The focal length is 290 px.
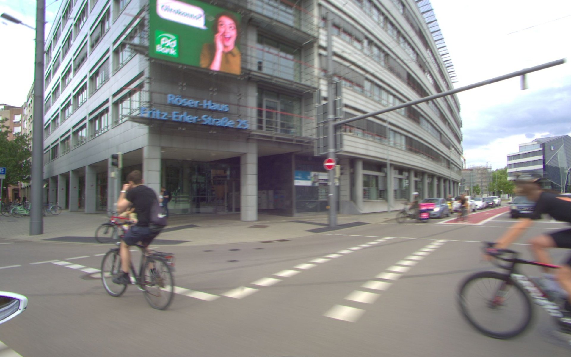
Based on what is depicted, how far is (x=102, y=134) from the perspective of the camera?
20.3m

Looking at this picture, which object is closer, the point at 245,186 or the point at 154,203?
the point at 154,203

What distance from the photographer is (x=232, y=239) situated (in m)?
11.6

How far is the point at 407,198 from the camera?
32.1 m

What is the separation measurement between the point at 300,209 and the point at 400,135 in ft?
46.2

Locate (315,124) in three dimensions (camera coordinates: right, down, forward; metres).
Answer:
(1.84, -3.51, 17.81)

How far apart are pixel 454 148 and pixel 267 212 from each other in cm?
4855

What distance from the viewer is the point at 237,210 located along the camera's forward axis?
81.7 feet

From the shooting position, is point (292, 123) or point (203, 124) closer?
point (203, 124)

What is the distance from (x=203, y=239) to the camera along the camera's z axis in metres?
11.4

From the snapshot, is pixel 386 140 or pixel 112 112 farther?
pixel 386 140

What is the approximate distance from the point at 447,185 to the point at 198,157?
4666 cm

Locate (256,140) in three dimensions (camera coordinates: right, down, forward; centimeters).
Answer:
(-176, -246, 1734)

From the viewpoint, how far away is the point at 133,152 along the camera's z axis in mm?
16712

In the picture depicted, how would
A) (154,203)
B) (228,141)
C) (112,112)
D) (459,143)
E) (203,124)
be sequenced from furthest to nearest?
1. (459,143)
2. (112,112)
3. (228,141)
4. (203,124)
5. (154,203)

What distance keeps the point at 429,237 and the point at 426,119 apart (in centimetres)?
2804

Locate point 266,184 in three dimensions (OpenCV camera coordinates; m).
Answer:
(-1.53, 0.00, 22.36)

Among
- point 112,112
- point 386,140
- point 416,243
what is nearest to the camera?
point 416,243

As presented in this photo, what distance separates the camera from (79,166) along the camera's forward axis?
81.5 ft

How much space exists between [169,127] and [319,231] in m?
8.94

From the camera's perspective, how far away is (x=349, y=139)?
21.0m

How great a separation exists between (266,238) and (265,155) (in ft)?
36.7

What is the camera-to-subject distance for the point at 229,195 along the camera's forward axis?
25.7 metres
